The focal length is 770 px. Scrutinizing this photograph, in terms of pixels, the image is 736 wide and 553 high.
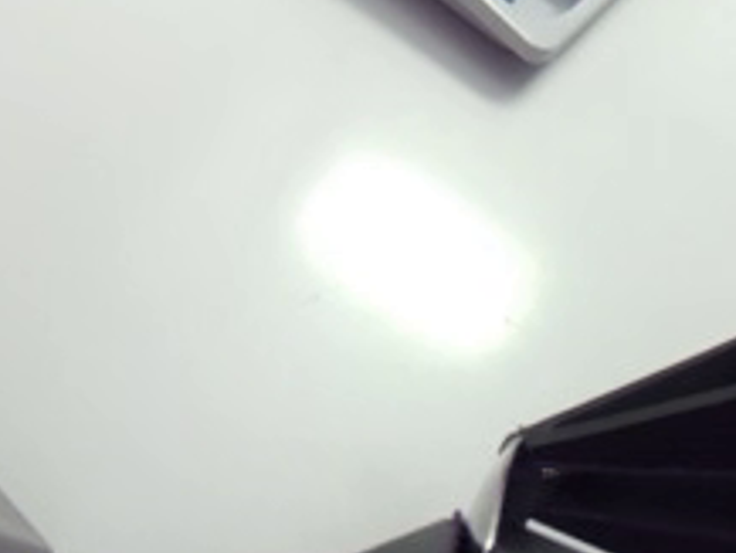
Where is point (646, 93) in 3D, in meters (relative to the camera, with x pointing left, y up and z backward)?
(-0.149, 0.103, -0.392)

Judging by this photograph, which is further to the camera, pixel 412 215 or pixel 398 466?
pixel 412 215

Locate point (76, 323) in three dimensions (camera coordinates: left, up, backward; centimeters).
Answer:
(11.3, -1.6, -28.1)

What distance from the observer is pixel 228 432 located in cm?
27.8

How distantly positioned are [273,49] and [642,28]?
216 millimetres

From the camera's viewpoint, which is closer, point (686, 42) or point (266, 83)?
point (266, 83)

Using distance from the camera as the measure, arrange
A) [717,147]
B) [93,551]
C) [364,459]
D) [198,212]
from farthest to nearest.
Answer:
[717,147]
[198,212]
[364,459]
[93,551]

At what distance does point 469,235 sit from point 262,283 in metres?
0.093

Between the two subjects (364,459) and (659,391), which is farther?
(364,459)

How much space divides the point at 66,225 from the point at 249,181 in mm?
79

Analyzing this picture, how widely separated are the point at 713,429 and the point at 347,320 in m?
0.206

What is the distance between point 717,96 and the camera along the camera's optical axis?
407 mm

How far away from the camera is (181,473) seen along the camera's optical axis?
0.882 ft

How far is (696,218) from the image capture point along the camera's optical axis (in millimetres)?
367

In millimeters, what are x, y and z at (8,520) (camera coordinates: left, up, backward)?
(107, -68, -200)

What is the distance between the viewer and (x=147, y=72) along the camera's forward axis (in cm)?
32.9

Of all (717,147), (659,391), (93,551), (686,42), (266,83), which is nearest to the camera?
(659,391)

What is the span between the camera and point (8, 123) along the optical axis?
306 millimetres

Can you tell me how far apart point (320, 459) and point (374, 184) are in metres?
0.121

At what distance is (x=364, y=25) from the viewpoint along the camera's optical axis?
36.5 cm

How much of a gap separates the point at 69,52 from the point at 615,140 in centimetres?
26.9

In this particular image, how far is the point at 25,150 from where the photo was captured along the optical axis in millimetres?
303

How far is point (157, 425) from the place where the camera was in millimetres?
274
